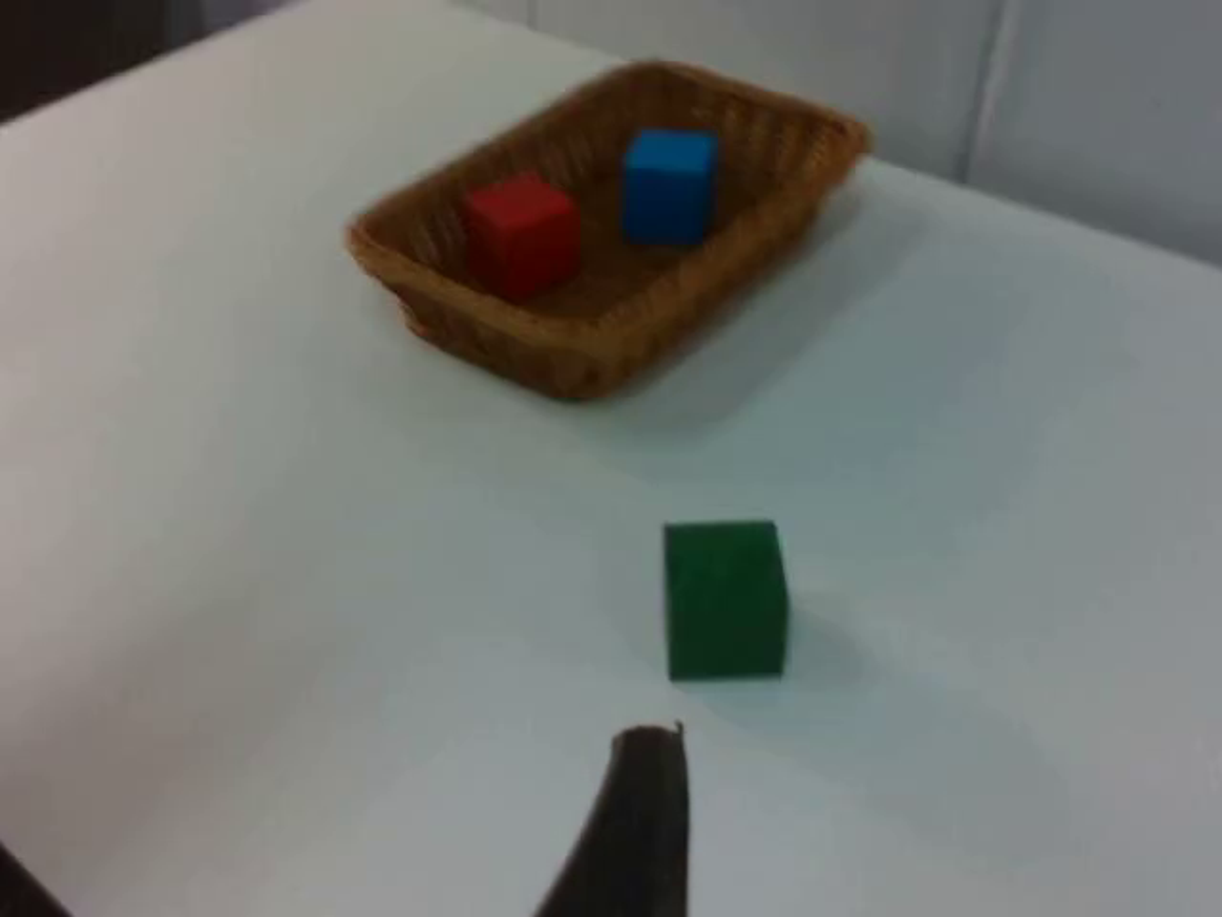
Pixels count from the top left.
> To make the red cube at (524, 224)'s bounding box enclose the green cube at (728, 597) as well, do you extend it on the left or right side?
right
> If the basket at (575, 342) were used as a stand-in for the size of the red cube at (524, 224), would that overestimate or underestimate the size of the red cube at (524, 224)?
overestimate
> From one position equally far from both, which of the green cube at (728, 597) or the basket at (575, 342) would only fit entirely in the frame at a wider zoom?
the basket
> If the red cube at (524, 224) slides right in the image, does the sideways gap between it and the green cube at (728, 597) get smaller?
yes
